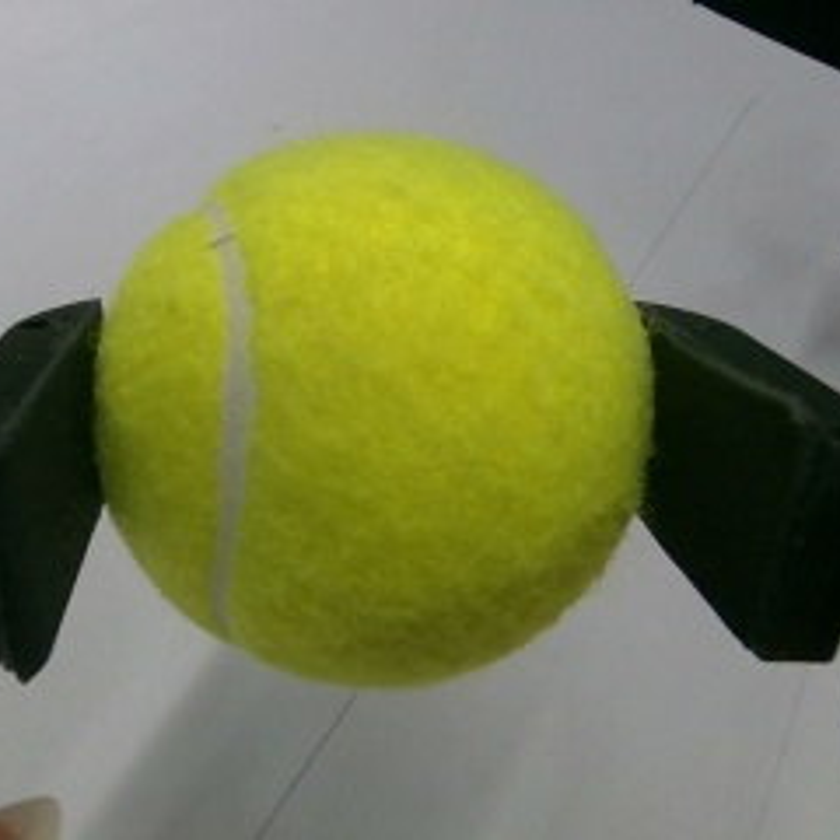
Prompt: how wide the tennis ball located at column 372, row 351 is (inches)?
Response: The tennis ball located at column 372, row 351: about 2.6in.

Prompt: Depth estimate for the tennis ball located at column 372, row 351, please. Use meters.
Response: It's 0.077m away.

